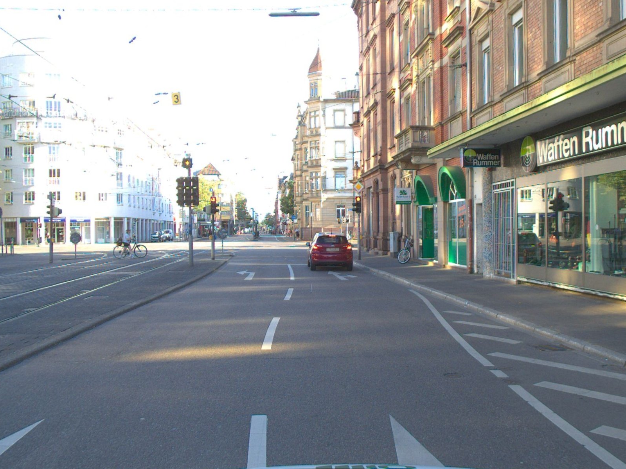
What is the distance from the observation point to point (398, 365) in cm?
732

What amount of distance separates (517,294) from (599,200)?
2646 millimetres

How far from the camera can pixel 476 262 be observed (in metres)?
20.6

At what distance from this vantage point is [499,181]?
704 inches

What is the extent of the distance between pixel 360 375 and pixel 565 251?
11339mm

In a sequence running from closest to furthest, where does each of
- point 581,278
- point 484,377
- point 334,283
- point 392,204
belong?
point 484,377 < point 581,278 < point 334,283 < point 392,204

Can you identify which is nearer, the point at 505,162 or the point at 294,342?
the point at 294,342

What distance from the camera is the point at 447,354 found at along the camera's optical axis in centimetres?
796

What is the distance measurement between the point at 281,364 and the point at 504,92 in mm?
13196

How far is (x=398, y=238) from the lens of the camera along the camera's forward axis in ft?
104

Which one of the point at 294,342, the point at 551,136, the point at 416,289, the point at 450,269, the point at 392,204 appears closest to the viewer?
the point at 294,342

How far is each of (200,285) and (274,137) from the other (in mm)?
34017

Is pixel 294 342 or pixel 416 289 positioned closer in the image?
pixel 294 342

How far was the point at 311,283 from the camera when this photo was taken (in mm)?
18850

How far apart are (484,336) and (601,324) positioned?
2126 millimetres

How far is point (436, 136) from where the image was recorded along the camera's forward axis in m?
24.8

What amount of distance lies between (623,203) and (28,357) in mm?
11596

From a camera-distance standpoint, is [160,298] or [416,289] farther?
[416,289]

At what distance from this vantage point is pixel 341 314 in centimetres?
1173

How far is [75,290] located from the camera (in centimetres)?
1611

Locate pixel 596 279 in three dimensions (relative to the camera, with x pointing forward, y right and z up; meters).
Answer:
(12.67, 5.75, -0.88)

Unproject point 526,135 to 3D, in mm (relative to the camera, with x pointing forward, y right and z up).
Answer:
(15705, 5364, 2381)

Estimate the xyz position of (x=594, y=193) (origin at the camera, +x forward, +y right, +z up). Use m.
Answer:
(13.14, 5.94, 0.82)
